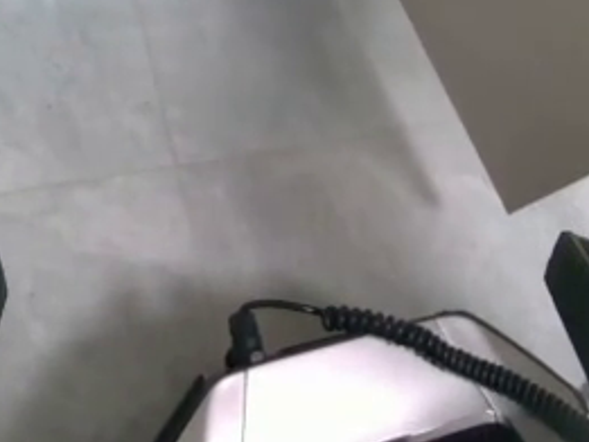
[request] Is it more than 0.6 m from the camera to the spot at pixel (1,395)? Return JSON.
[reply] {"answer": true}
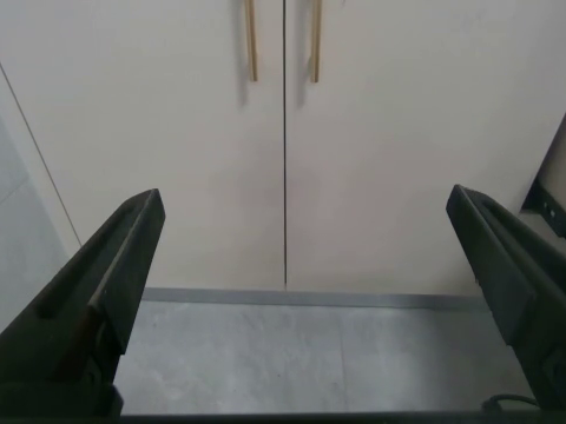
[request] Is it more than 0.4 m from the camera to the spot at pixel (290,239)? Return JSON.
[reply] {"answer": true}
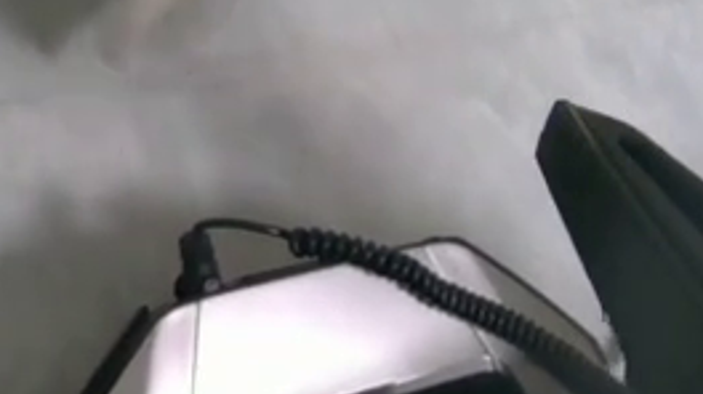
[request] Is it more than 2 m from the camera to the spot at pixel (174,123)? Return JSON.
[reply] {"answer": false}
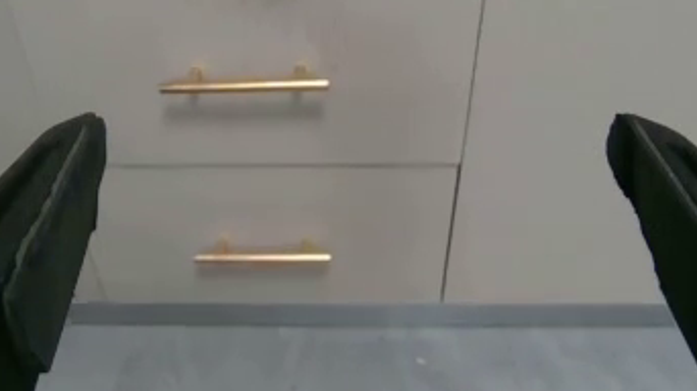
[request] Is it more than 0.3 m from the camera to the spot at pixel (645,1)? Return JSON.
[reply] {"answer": true}
